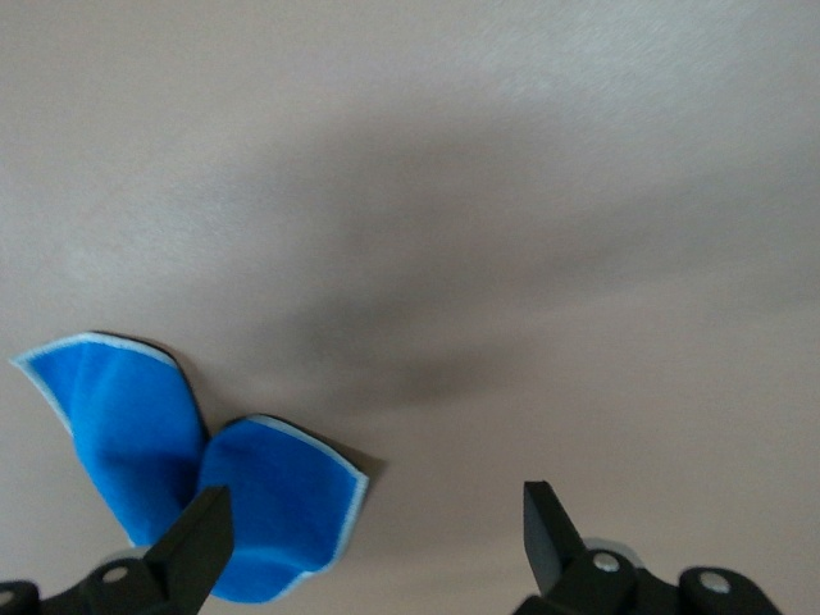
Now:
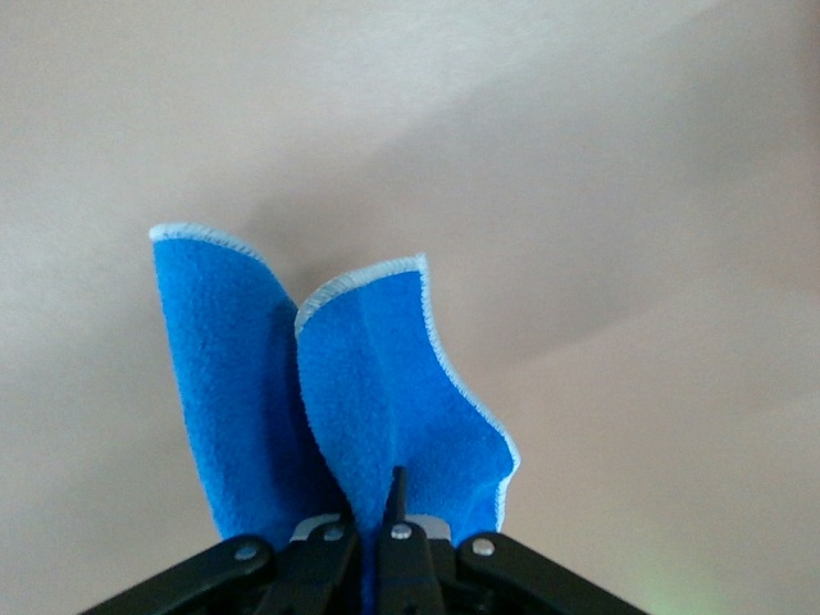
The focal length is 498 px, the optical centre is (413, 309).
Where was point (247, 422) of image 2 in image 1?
moved
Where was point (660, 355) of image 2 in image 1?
out of view
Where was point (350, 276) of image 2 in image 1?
moved
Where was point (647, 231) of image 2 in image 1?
out of view
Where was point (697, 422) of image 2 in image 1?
out of view
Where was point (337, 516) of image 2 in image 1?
on the gripper
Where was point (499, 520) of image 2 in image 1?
moved
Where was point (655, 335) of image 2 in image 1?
out of view
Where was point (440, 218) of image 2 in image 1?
[638, 372]
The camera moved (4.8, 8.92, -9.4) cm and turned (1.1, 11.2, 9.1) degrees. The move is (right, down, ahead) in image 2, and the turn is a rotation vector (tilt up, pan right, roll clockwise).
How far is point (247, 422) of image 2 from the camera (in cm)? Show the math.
Same point in image 1: it moved, so can't triangulate
Depth by eye ≈ 14.7 cm
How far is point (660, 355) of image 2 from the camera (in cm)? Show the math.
Same point in image 1: out of view, so can't triangulate
Depth by eye ≈ 41.9 cm
